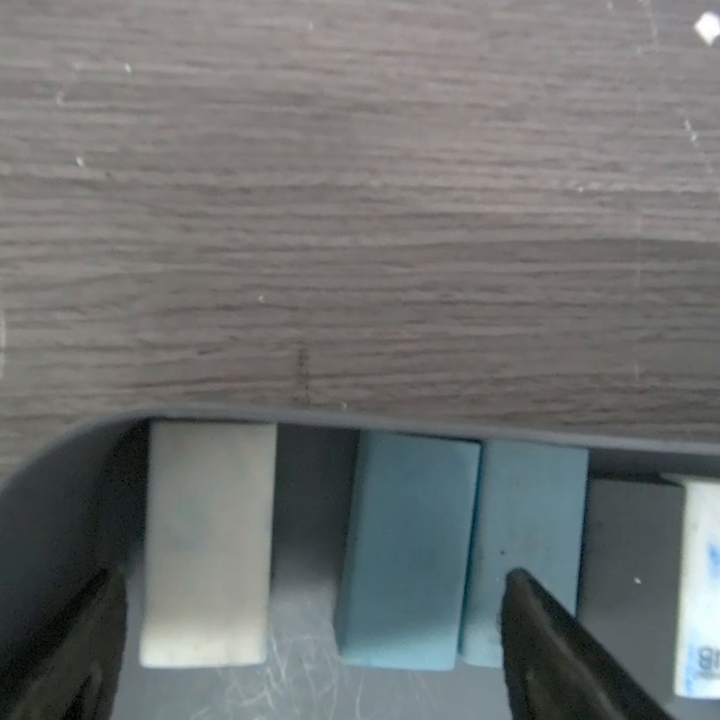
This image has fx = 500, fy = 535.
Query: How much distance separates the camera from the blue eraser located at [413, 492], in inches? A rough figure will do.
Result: 4
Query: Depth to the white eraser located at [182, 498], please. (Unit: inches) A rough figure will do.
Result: 4
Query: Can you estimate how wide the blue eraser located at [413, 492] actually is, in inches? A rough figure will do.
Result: 1
